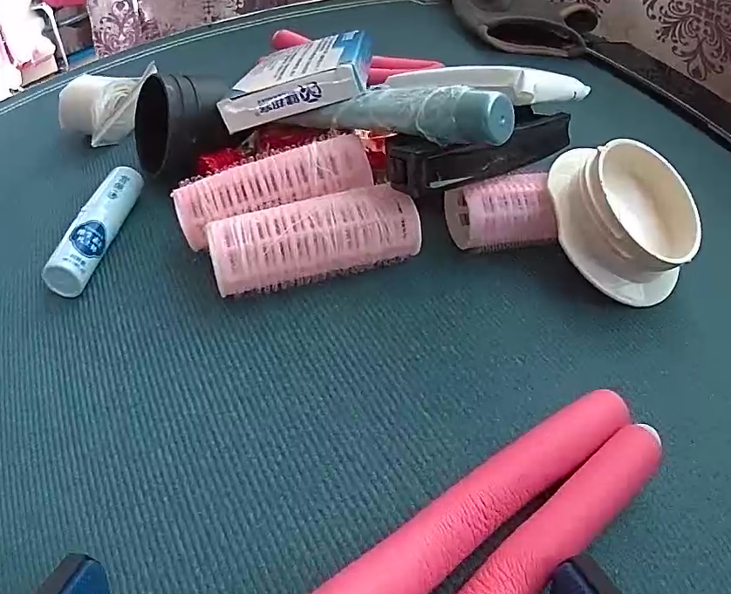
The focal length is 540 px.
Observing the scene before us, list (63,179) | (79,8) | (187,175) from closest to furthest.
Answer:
(187,175) → (63,179) → (79,8)

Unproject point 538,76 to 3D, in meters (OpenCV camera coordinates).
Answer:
(0.070, -0.092, 0.199)

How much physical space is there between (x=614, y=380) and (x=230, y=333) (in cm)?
12.6

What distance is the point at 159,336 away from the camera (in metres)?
0.173

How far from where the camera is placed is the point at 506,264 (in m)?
0.197

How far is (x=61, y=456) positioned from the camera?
5.49 inches

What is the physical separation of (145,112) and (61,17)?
432.1cm

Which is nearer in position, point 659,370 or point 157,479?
point 157,479

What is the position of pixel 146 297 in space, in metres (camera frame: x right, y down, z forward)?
(-0.080, -0.002, 0.188)

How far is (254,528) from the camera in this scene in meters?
0.125

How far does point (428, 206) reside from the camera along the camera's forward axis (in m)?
0.222

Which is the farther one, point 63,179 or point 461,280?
point 63,179

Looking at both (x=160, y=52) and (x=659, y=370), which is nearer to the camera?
(x=659, y=370)

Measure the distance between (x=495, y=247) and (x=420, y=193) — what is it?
0.041 meters

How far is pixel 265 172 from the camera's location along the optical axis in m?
0.185

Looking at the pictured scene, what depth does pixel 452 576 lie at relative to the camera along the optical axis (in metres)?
0.114

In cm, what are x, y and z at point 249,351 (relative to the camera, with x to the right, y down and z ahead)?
(-3.7, 1.7, 16.8)

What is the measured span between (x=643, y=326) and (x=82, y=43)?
4542mm

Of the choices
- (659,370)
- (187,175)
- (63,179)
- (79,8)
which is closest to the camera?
(659,370)

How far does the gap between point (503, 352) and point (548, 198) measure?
0.211 ft

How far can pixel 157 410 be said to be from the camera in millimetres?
152

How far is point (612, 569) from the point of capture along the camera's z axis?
0.375 feet

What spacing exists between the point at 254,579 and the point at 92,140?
27.6 cm
